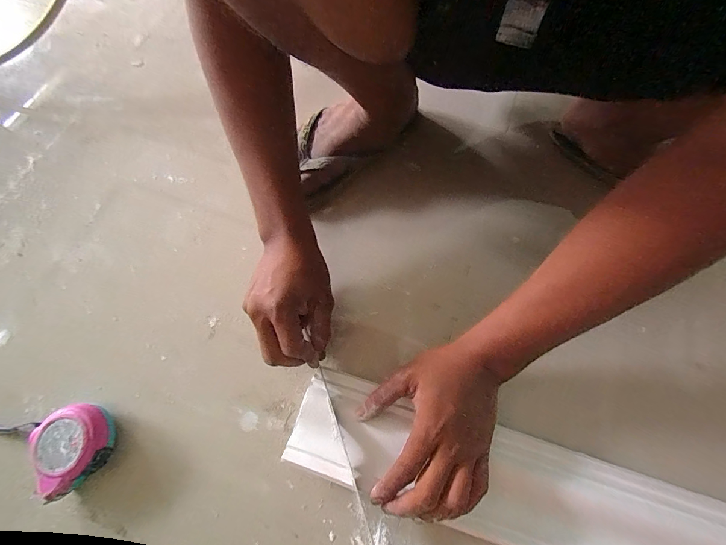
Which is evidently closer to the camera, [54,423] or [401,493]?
[401,493]

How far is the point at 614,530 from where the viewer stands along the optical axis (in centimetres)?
31.2

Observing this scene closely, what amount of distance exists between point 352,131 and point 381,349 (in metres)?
0.260

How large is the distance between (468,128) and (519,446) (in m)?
0.409

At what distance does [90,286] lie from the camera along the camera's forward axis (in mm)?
406

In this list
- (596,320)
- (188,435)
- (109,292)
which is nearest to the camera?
(596,320)

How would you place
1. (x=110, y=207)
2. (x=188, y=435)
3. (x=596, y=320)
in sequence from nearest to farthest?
(x=596, y=320) < (x=188, y=435) < (x=110, y=207)

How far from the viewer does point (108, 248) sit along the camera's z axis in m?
0.422

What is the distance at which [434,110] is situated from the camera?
472 mm

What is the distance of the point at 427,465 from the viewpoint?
11.21 inches

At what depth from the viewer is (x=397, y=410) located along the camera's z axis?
0.329 m

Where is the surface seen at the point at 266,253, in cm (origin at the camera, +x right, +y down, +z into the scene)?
(-9.6, -1.9, 34.0)

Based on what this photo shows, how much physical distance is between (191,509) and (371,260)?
31.2 centimetres

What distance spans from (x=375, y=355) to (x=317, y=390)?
73 millimetres

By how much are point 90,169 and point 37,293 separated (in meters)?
0.179

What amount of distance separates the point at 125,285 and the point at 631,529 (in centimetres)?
58.2

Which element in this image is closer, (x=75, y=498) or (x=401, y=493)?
(x=401, y=493)

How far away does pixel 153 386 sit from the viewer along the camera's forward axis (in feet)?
1.194

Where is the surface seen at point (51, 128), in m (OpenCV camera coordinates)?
(-0.451, -0.209, 0.491)

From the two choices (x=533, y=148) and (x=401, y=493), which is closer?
(x=401, y=493)

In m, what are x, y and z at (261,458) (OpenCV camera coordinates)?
(-0.101, 0.185, 0.338)

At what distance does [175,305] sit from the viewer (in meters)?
0.391

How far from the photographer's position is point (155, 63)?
54.5 centimetres
